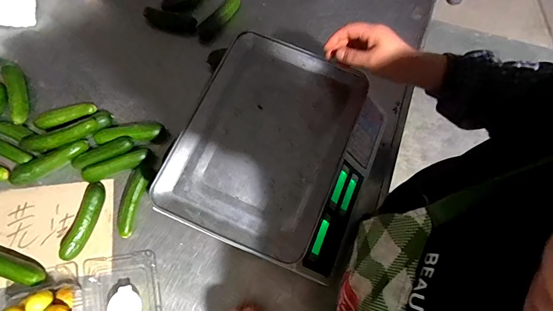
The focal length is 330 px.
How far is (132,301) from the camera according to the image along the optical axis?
519 millimetres

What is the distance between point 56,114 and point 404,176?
48.18 inches

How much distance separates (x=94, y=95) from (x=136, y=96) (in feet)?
0.266

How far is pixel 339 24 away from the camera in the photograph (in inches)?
28.31

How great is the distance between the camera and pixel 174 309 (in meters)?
0.531

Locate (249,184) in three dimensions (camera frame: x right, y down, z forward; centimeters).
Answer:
(-4.0, 4.4, 49.4)

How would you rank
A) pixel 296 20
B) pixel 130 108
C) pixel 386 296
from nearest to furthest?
pixel 386 296 < pixel 130 108 < pixel 296 20

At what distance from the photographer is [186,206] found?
47.5 cm

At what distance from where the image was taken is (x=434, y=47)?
144.4 cm

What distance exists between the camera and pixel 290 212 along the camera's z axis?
1.592 feet

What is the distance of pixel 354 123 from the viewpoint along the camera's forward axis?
55.2 cm

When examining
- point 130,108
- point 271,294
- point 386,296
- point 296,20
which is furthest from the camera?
point 296,20

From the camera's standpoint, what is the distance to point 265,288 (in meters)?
0.543

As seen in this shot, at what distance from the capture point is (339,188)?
0.536 m

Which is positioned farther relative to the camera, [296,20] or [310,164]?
[296,20]

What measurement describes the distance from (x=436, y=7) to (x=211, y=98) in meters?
1.585

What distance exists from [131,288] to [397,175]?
1.132 m

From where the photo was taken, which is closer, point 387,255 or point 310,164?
point 387,255

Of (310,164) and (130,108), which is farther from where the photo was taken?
(130,108)

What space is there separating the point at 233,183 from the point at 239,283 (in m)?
0.178

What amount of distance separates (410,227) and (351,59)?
0.851 feet

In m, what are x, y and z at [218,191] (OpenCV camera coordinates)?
(-0.087, 0.054, 0.489)

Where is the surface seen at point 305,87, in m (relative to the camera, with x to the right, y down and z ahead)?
(0.049, -0.114, 0.545)
